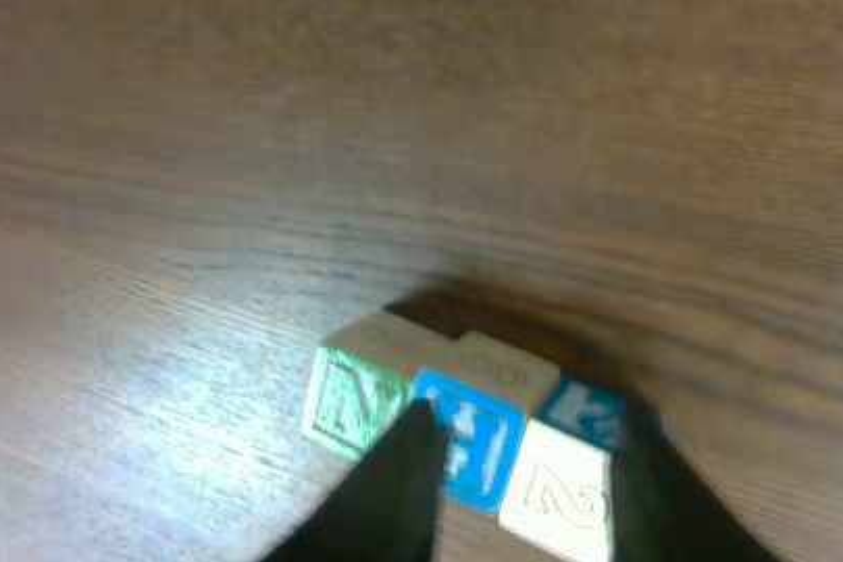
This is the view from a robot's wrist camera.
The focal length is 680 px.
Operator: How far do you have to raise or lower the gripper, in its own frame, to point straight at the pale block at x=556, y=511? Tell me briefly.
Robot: Move the gripper 6.7 cm down.
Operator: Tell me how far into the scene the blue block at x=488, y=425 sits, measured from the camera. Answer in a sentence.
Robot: Relative to the camera, the blue block at x=488, y=425 sits at a depth of 16.5 cm.
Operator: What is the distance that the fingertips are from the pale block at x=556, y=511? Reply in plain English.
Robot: Straight-line range from the fingertips to the pale block at x=556, y=511: 8.0 cm.
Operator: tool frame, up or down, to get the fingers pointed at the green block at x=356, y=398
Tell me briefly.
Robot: It's down in the gripper's frame.
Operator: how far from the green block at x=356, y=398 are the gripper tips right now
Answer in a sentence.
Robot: Right now, the green block at x=356, y=398 is 9.6 cm from the gripper tips.
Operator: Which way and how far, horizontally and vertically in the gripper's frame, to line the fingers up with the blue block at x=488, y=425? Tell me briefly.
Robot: Move the gripper 0.8 cm left and 5.0 cm down.
